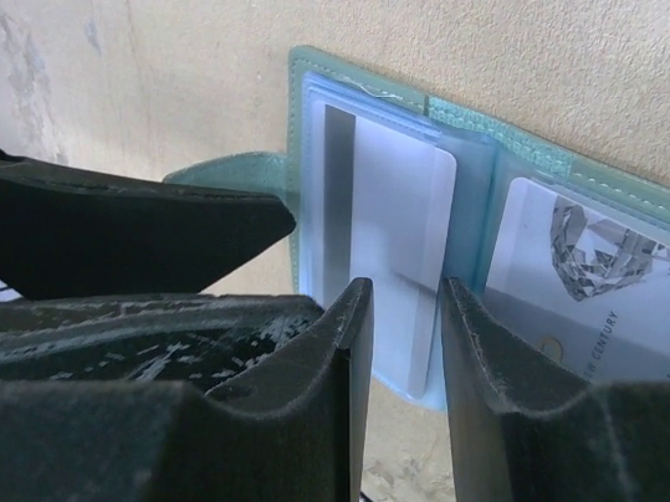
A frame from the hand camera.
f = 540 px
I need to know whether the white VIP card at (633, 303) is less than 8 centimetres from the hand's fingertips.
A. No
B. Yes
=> B. Yes
